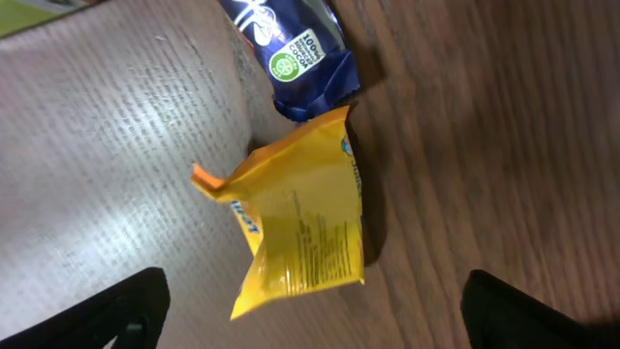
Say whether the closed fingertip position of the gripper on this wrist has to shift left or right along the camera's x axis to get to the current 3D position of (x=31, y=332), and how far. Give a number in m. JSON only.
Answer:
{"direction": "left", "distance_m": 0.052}

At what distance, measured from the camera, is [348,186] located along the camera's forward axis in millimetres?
122

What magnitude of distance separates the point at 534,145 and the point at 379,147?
68mm

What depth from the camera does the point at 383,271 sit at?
0.508 ft

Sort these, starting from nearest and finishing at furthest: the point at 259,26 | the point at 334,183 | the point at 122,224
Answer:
the point at 259,26, the point at 334,183, the point at 122,224

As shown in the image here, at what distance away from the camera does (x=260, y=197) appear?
11.0 centimetres

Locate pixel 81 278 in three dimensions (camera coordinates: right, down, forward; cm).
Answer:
(-11.5, 5.2, 15.6)

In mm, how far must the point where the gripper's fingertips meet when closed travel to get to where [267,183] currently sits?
37

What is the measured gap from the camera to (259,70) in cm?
12.7

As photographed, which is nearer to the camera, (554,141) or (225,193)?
(225,193)

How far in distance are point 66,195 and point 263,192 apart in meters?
0.102

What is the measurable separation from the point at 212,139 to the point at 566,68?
0.491 feet

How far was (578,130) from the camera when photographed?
0.135 meters

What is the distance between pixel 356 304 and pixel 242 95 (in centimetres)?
11.6

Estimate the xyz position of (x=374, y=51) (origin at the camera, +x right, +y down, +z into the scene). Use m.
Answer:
(0.025, -0.049, 0.125)

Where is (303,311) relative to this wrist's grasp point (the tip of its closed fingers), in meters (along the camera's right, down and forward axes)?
(-0.003, 0.037, 0.067)

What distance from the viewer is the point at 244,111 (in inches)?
5.20

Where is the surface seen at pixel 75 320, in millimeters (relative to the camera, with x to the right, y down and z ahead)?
(-48, 29, 62)

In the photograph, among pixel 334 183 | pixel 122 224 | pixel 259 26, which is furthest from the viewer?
pixel 122 224

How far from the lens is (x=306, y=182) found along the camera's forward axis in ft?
0.373

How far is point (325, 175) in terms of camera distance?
0.385 ft

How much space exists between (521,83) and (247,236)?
0.428ft

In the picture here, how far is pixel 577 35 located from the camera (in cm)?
12.4

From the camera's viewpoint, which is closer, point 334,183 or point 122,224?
point 334,183

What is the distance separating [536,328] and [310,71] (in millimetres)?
90

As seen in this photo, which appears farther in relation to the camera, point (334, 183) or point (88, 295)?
point (88, 295)

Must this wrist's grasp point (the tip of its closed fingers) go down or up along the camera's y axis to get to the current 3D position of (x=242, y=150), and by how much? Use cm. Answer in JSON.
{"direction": "up", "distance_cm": 4.4}
